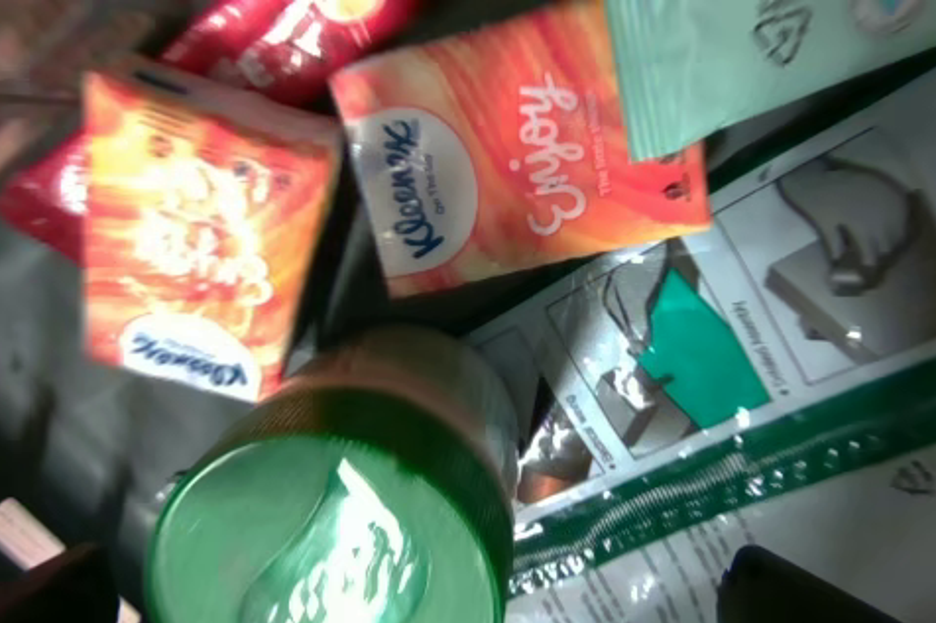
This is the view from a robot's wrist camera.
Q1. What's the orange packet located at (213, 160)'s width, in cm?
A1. roughly 4.9 cm

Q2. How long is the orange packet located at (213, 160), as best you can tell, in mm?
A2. roughly 72 mm

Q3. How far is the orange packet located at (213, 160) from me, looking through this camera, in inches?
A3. roughly 5.1 in

